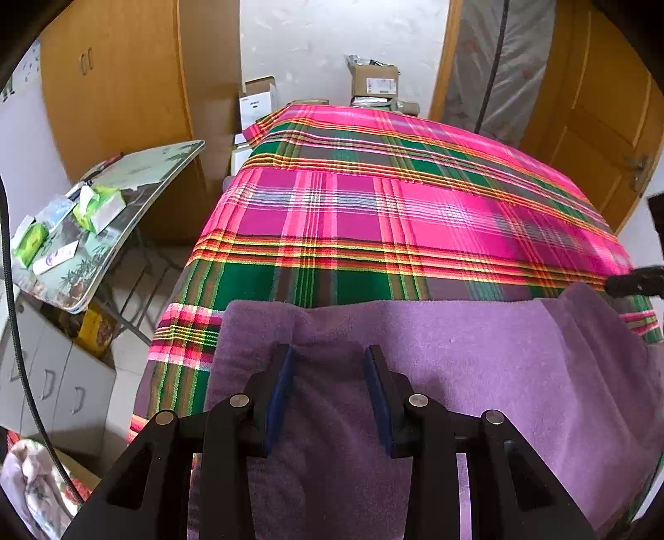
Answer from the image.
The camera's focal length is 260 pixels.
Give me the depth of the purple cloth at pixel (477, 374). Tell me briefly.
0.115 metres or so.

Taking 0.097 metres as the threshold, is the bright plaid blanket at pixel (373, 232) beyond it from the camera? (Y/N)
Y

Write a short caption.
A gripper reaches toward a purple cloth on a bright plaid cover.

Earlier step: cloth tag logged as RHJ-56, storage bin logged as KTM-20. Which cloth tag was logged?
The cloth tag was logged as RHJ-56.

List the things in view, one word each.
Blanket, cloth, table, boxes, cabinet, drawers, door, gripper

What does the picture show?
A robot gripper is over a purple cloth lying on a plaid-covered surface in a room with a cluttered side table, wooden cabinet and open door.

